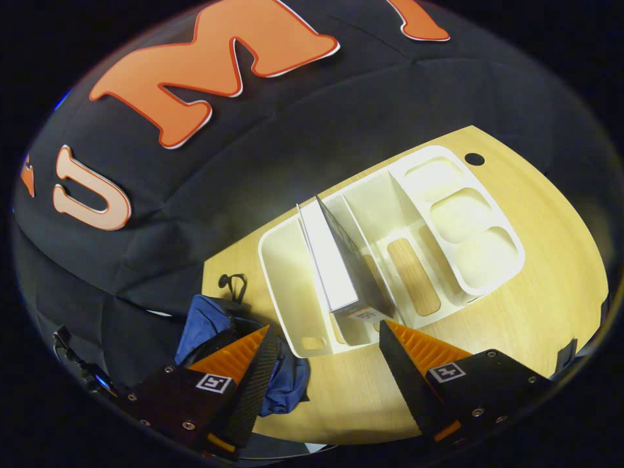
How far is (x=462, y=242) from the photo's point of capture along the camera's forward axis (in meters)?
0.20

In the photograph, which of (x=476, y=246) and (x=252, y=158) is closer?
(x=476, y=246)

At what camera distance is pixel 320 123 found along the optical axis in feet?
1.15

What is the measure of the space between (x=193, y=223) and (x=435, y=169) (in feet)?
1.92

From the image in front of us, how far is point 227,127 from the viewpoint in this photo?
12.07 inches

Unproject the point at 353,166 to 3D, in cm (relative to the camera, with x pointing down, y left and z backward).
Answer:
(-19.7, -10.4, -49.7)

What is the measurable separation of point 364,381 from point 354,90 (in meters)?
0.61

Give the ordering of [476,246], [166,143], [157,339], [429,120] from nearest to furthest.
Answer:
1. [476,246]
2. [166,143]
3. [429,120]
4. [157,339]

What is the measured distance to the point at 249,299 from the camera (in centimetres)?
55.1

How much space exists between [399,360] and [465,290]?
0.14 m

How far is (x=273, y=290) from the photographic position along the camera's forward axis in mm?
312

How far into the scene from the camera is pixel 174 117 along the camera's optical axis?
0.24 meters

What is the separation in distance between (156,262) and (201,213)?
0.36 m

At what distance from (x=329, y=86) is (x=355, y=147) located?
187 mm

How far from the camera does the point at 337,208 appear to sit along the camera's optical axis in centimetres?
31.9

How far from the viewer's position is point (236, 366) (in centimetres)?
8.3

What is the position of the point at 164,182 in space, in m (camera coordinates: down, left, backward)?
(-0.129, 0.326, -0.361)

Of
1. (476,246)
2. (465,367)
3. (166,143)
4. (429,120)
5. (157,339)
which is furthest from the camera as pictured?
(157,339)

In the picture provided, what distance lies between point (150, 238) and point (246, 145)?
46.1cm

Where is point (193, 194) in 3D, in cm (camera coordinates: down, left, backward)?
(-10.7, 28.0, -42.7)

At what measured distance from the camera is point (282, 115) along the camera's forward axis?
0.32 m

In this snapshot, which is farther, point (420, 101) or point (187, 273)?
point (187, 273)
